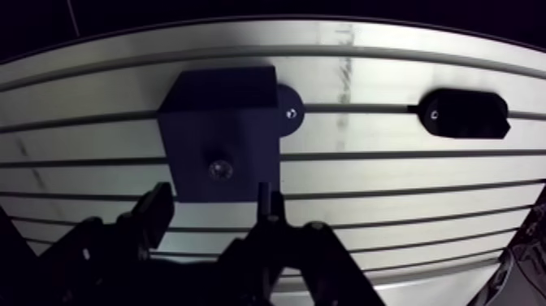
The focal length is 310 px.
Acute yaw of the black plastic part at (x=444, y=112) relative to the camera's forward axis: 87 deg
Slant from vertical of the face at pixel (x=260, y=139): 88 deg
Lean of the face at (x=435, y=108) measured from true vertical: 80 deg
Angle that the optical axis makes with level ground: 54 deg
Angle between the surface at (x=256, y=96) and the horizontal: 89 deg
